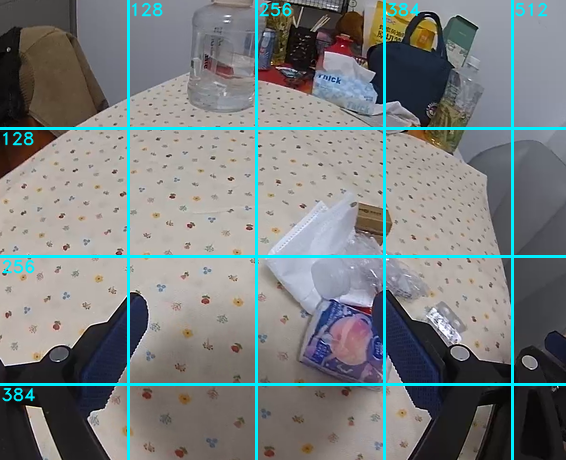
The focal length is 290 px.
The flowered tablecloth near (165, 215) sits 260 mm from the camera.
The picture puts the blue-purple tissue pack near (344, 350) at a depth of 187 mm.
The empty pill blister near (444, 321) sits 245 mm from the camera.
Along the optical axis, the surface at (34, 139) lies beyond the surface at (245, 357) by 227 mm.
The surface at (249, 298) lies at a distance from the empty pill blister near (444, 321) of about 195 mm.
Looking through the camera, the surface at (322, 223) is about 223 mm away.
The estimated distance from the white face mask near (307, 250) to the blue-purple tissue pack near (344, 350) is 79 mm.
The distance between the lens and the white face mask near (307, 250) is 213 mm.
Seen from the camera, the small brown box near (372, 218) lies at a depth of 275 mm.
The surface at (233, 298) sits 219 mm from the camera.
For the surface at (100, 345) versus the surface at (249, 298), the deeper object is the surface at (249, 298).
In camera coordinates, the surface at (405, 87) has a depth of 573 mm.
